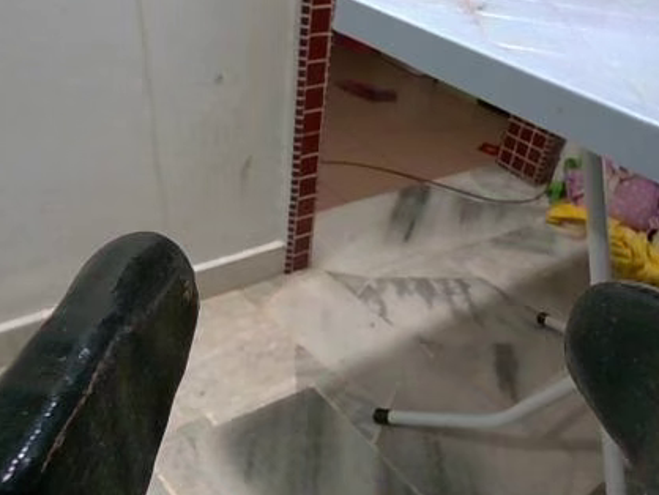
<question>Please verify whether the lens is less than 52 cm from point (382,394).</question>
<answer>No.</answer>
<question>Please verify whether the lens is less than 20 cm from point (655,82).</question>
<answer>No.</answer>
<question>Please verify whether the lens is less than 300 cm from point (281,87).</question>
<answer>Yes.</answer>
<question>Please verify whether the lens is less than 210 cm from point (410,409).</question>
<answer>Yes.</answer>
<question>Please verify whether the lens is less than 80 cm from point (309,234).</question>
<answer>No.</answer>
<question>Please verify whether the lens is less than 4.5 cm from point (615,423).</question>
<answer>No.</answer>
